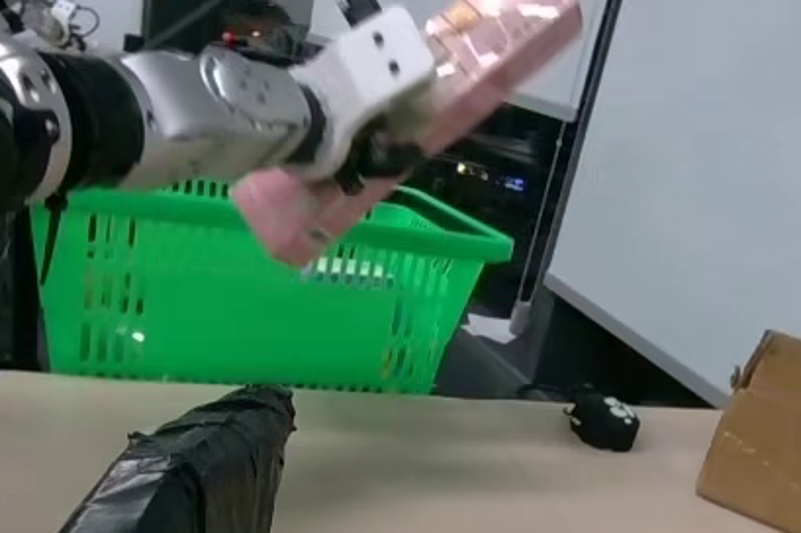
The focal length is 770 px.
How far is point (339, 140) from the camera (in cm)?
40.4
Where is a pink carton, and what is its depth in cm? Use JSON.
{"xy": [512, 20], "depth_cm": 43.3}
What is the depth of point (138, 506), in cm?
6.7
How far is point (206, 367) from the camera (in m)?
0.63
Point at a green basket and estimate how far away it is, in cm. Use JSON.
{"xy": [165, 289], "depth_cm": 58.5}
